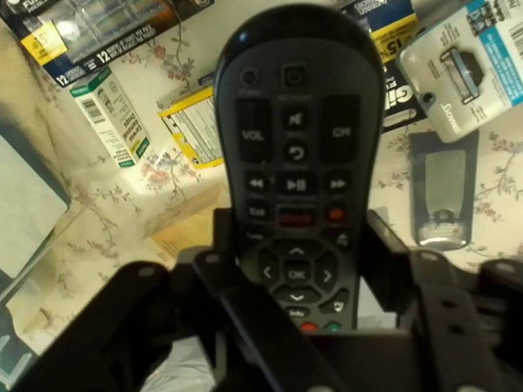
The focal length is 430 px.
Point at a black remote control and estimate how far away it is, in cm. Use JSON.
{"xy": [299, 168], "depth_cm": 13.5}
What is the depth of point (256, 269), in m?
0.157
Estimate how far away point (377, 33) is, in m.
0.375
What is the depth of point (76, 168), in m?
0.565
